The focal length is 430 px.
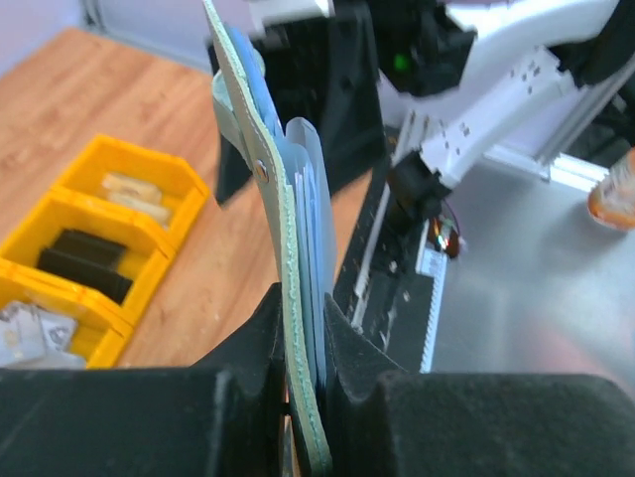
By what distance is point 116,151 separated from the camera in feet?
2.08

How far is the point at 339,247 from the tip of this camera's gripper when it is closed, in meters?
0.53

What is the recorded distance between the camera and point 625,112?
7.236ft

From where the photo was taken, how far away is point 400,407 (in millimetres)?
32

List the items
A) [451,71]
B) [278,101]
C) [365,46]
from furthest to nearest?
[451,71], [278,101], [365,46]

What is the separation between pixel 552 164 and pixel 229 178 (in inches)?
31.11

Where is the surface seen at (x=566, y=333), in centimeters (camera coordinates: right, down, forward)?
(38.4, 14.6, 66.3)

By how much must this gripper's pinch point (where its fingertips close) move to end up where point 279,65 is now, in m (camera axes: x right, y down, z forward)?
(-0.023, -0.143, 0.155)

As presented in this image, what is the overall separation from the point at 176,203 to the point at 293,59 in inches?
16.97

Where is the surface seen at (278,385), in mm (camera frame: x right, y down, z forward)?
(-6, 24, 70)

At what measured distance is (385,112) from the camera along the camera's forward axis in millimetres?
905

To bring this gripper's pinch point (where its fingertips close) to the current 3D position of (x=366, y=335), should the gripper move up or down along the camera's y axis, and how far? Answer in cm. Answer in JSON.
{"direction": "down", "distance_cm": 11.6}

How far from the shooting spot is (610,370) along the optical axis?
63.8 centimetres

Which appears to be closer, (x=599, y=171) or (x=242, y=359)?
(x=242, y=359)

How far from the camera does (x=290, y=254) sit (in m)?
0.09

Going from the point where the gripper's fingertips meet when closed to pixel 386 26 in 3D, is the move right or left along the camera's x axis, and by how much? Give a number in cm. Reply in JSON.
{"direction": "right", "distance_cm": 5.9}

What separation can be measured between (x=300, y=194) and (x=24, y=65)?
94.2cm

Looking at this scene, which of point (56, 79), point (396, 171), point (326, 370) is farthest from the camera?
point (56, 79)

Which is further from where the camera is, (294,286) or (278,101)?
(278,101)

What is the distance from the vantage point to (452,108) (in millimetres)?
874

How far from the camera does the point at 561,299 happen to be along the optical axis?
69.9cm

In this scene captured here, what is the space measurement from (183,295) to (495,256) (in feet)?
1.66

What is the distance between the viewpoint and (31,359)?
0.47 m

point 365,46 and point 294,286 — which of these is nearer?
point 294,286

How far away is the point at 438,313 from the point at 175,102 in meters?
0.60

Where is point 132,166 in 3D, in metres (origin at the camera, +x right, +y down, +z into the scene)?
(-0.285, -0.110, 0.651)

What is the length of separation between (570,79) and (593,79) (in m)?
0.03
